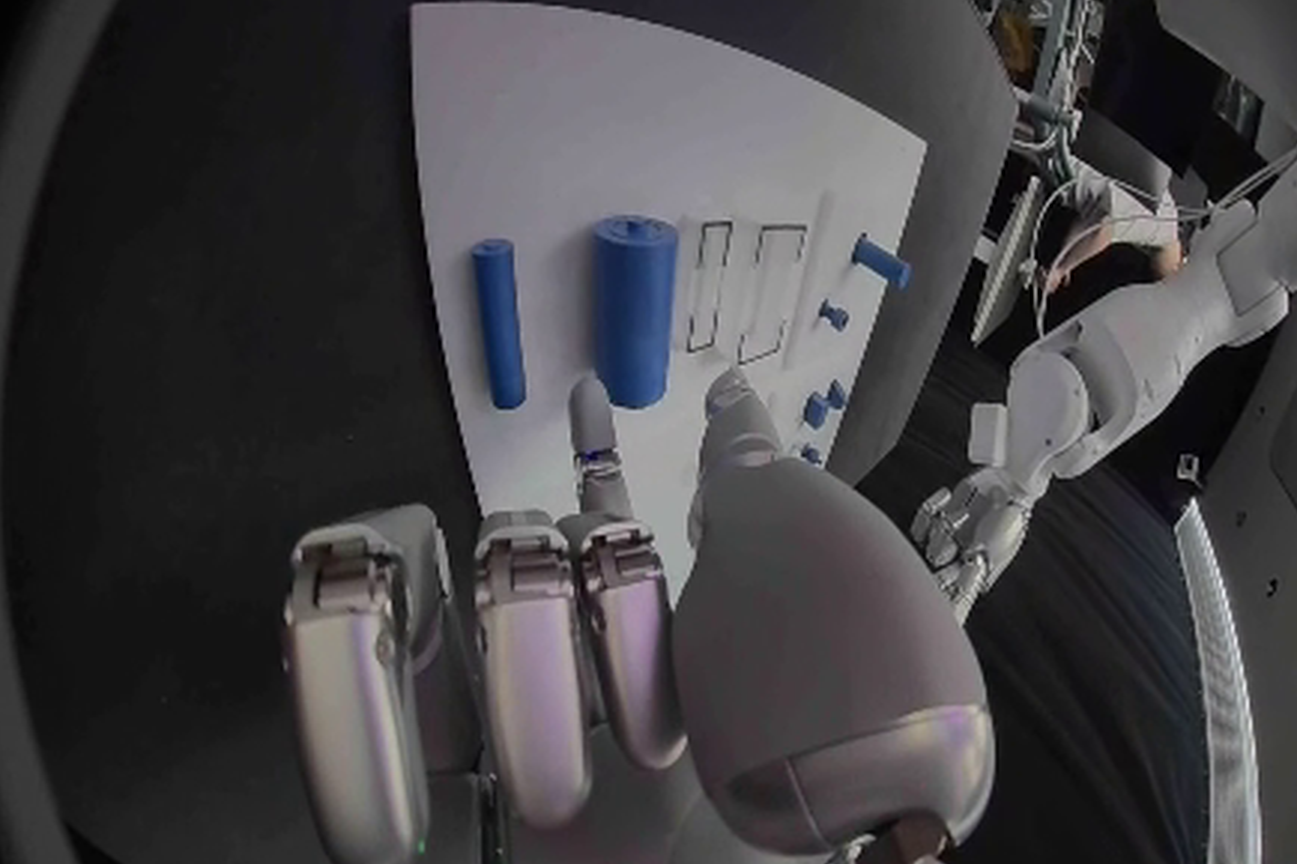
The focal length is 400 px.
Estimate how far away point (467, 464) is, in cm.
16.1
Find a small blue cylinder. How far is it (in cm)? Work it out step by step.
Position in the image: (494, 270)
Edge pixels: (491, 240), (507, 406)
Apparent size = sqrt((507 - 491)^2 + (406 - 240)^2) = 167 px
Real size: about 5.1 cm
Distance from the camera = focal length * real size / apparent size = 400 * 5.1 / 167 = 12.2 cm
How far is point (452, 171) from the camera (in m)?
0.100
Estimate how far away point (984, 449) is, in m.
0.326
